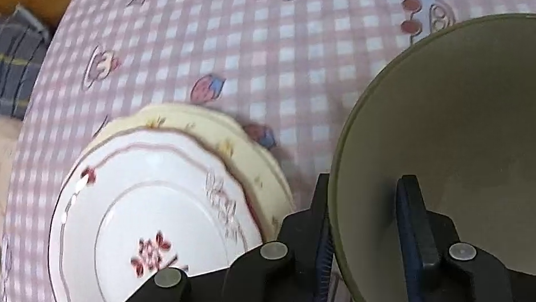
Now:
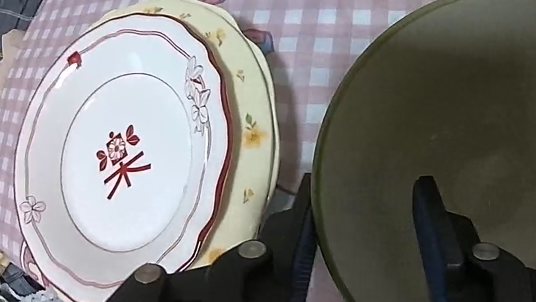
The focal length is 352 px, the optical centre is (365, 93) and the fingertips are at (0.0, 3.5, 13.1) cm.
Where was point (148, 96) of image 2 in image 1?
[170, 204]
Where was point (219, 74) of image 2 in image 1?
[241, 185]
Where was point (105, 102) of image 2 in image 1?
[126, 212]
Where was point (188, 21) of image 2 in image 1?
[195, 132]
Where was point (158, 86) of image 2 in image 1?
[177, 195]
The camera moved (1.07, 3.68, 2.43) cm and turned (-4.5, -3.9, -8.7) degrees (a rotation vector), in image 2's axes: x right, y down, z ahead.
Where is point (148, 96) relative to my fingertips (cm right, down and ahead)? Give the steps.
Match in image 1: (170, 204)
Lens distortion: too large to triangulate
Depth ≈ 18.9 cm
Right of the camera ≈ -13.5 cm
Down from the camera ≈ 0.2 cm
Offset = (right, down, depth) - fingertips = (-13.5, 0.2, 18.9) - (0.0, 3.5, 13.1) = (-13.5, -3.3, 5.8) cm
If I closed now, would that point be between the fingertips? no
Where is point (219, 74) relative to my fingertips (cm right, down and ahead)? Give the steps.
Match in image 1: (241, 185)
Lens distortion: too large to triangulate
Depth ≈ 16.7 cm
Right of the camera ≈ -7.4 cm
Down from the camera ≈ -0.9 cm
Offset = (right, down, depth) - fingertips = (-7.4, -0.9, 16.7) - (0.0, 3.5, 13.1) = (-7.4, -4.4, 3.6) cm
If I closed now, would that point be between the fingertips? no
